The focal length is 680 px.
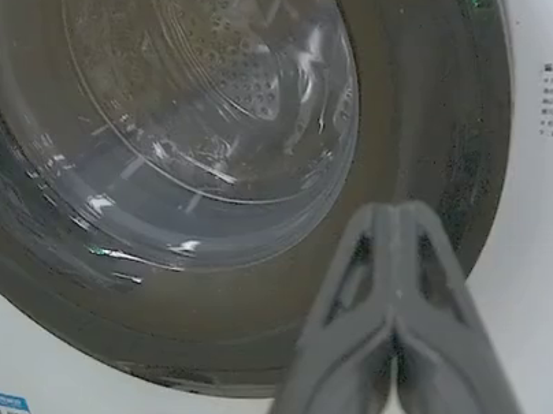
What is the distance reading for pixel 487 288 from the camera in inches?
18.12

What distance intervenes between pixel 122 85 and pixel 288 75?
0.14 meters

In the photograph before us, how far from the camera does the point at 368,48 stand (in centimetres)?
39.4

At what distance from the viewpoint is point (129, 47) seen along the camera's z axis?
0.53 meters

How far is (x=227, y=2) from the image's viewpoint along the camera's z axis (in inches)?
18.82

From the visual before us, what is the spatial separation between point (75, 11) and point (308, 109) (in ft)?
0.63

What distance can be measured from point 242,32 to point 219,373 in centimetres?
26.2

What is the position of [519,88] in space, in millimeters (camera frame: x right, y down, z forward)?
(145, -72, 387)

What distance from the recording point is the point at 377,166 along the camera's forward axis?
1.389ft

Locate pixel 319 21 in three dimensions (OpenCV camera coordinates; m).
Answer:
(0.029, -0.124, 0.447)

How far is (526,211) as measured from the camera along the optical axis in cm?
42.2

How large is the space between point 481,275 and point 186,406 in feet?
1.03

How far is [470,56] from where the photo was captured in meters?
0.35

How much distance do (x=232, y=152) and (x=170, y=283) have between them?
113mm

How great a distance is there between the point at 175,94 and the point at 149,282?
0.486ft

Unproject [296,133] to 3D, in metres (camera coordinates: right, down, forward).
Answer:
(0.015, -0.055, 0.504)

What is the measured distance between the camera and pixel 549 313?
450 millimetres

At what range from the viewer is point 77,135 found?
58.6 cm
